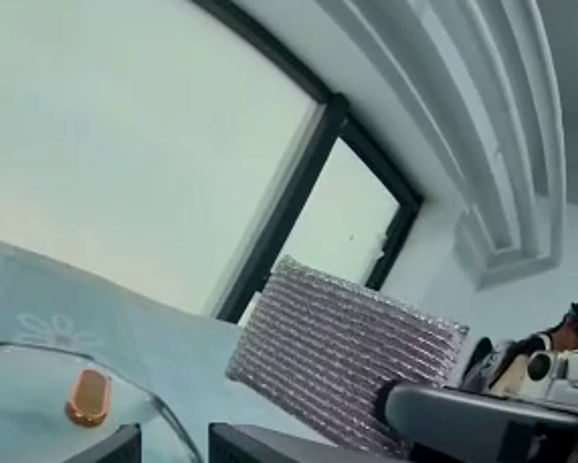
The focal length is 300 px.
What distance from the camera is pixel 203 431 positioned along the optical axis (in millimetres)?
346

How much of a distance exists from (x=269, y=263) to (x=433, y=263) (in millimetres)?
999

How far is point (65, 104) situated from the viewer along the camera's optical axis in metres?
0.796

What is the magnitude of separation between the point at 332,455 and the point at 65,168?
109.4 centimetres

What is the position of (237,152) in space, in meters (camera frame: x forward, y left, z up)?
(1.236, 0.196, 0.322)

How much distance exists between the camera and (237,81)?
1.177 meters

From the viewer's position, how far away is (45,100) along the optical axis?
75.2 centimetres

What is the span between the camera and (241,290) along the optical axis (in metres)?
1.271

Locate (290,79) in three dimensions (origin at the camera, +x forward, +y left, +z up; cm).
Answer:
(132.3, -3.2, 65.4)

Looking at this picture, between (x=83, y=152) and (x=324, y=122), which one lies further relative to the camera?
(x=324, y=122)

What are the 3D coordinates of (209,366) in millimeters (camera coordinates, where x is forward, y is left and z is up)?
(557, 147, -270)

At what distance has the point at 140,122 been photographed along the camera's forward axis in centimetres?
97.0

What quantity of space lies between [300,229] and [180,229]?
568 millimetres

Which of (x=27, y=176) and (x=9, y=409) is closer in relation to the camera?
(x=9, y=409)

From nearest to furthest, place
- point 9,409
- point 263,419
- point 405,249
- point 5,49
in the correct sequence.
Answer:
point 9,409 → point 263,419 → point 5,49 → point 405,249

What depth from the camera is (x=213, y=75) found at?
111.0cm

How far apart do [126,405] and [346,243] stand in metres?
1.491

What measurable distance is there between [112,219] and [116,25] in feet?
2.288

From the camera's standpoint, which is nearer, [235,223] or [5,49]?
[5,49]

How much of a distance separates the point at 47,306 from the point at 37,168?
652 mm

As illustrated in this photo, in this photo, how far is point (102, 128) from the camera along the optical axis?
88.8 centimetres

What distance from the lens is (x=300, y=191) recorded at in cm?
135.5

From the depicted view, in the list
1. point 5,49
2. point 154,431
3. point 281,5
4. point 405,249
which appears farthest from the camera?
point 405,249
